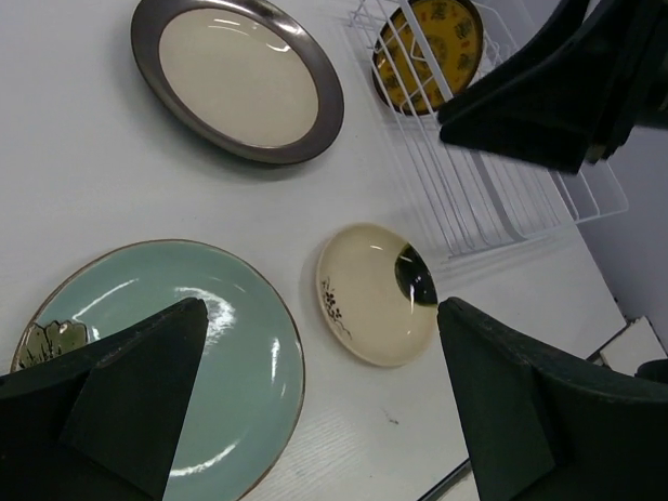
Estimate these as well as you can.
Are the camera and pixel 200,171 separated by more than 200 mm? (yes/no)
Yes
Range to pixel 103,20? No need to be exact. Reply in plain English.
Its depth is about 398 mm.
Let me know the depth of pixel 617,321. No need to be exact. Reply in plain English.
I'd say 693 mm.
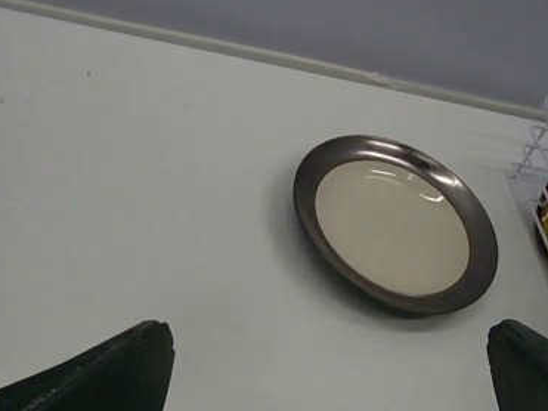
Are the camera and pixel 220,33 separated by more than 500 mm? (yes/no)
Yes
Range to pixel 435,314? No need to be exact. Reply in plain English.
Its depth is about 500 mm.
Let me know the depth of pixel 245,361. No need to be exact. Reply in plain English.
I'd say 449 mm.
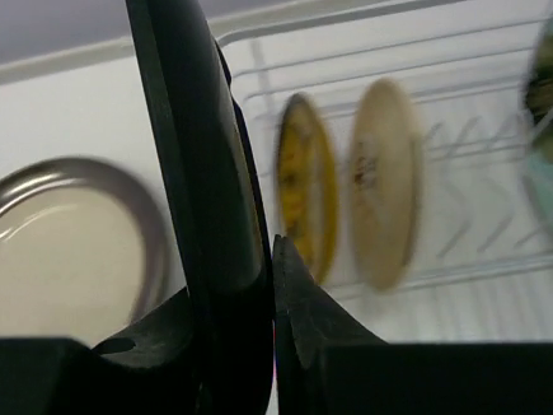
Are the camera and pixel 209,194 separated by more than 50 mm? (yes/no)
Yes
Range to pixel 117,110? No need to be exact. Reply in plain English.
Its depth is about 520 mm.
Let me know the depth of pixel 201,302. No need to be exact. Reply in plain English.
I'd say 87 mm.
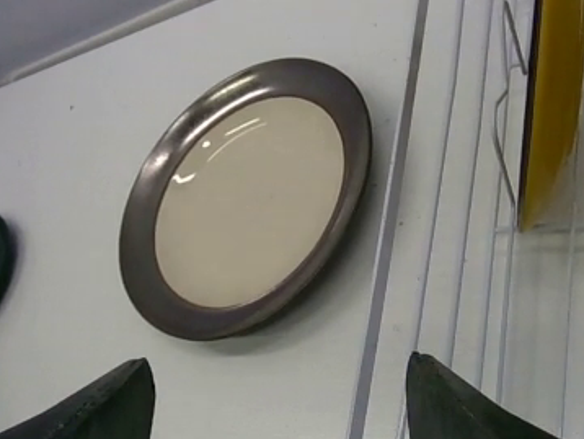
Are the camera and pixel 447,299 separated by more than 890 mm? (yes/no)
No
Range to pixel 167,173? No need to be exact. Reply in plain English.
Its depth is about 535 mm.
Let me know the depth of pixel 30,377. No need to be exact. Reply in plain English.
I'd say 550 mm.
